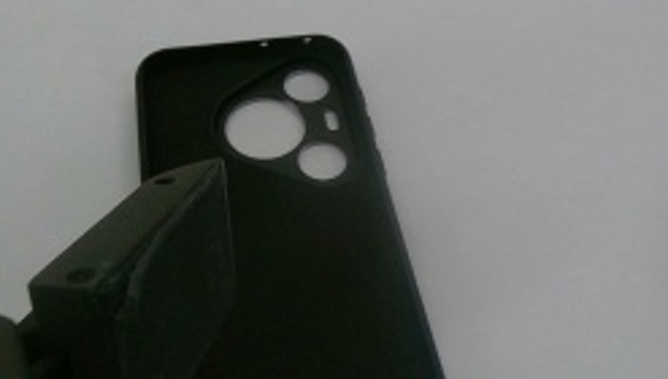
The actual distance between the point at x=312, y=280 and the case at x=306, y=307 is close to 0.009 meters.
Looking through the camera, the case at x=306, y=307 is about 0.187 meters away.
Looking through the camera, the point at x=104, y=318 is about 0.067 meters away.
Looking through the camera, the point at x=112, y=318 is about 0.067 meters away.
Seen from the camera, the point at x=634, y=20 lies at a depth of 0.271 meters.
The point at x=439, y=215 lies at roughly 0.209 meters from the camera.
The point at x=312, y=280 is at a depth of 0.192 meters.
